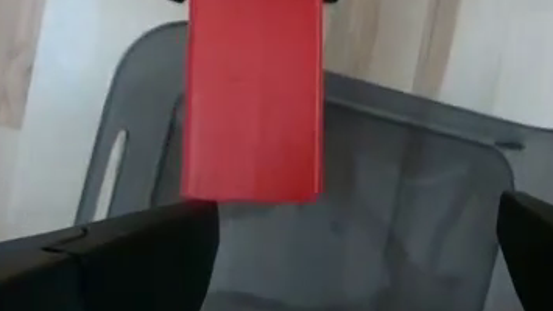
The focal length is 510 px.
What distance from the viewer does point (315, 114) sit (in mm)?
108

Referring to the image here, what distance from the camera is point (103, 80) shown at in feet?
0.768

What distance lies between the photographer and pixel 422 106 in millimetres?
248

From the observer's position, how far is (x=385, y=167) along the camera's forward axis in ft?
0.813

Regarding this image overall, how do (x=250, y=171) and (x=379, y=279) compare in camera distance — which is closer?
(x=250, y=171)

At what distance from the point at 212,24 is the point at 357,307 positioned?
0.184m

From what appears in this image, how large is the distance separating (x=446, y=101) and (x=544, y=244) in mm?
172

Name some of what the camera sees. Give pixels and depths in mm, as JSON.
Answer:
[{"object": "block", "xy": [254, 62], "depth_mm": 108}]

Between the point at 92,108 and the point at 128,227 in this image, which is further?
the point at 92,108

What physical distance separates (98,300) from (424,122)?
0.685 feet

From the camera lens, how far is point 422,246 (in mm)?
252

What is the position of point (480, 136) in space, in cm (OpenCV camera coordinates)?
(10.4, -1.0, 25.1)

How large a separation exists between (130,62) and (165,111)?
27 millimetres

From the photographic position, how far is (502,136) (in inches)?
9.93

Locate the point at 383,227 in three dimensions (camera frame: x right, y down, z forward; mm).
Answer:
(54, 36, 250)

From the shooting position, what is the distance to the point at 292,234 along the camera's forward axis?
246mm

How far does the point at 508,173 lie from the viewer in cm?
25.4
